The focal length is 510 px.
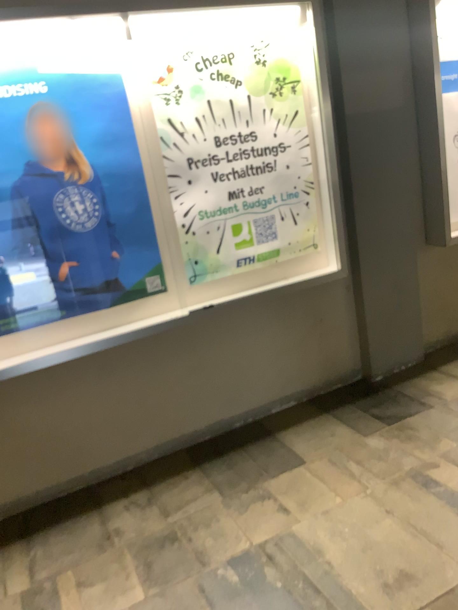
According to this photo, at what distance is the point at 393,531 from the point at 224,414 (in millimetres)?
1192

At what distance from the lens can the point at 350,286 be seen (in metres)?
3.16

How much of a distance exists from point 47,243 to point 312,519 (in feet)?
5.49

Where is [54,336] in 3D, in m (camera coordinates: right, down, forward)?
(-0.82, 0.18, 2.43)

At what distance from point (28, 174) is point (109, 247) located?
0.48 meters

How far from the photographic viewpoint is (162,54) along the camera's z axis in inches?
94.9

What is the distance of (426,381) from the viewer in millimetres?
3145

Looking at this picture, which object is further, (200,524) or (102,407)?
(102,407)

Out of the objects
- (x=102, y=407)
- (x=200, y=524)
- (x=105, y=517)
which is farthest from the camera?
(x=102, y=407)

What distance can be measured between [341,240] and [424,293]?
0.78 meters

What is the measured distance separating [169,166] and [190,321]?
31.7 inches

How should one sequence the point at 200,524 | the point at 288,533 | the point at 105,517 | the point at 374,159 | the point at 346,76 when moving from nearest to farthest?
1. the point at 288,533
2. the point at 200,524
3. the point at 105,517
4. the point at 346,76
5. the point at 374,159

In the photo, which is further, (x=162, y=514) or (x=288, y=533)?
(x=162, y=514)

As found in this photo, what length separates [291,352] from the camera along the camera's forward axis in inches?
121

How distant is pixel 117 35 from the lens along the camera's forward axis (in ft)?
7.38

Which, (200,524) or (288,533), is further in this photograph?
(200,524)

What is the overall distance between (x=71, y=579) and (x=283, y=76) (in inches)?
99.8

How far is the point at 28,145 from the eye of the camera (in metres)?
2.25

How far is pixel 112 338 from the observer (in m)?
2.45

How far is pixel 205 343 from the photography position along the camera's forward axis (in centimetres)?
283

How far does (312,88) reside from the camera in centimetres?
274

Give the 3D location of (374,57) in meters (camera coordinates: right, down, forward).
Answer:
(0.82, -1.35, 2.88)

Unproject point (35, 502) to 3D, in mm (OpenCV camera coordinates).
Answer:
(-953, 1015, 2551)
